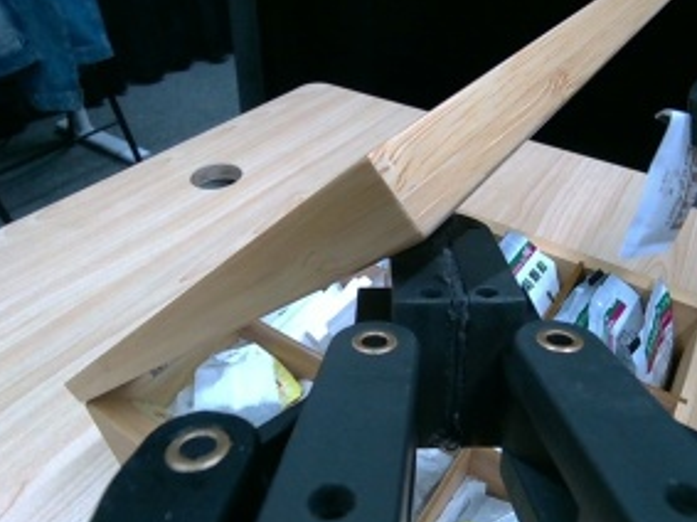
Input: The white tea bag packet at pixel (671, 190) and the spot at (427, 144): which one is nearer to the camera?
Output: The spot at (427, 144).
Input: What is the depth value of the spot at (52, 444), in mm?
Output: 311 mm.
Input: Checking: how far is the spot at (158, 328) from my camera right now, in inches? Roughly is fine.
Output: 6 in.
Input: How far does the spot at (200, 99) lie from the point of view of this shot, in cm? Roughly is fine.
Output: 240 cm.
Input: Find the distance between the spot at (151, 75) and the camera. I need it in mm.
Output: 2505 mm.
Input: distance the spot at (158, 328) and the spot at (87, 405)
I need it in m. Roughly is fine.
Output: 0.11 m.
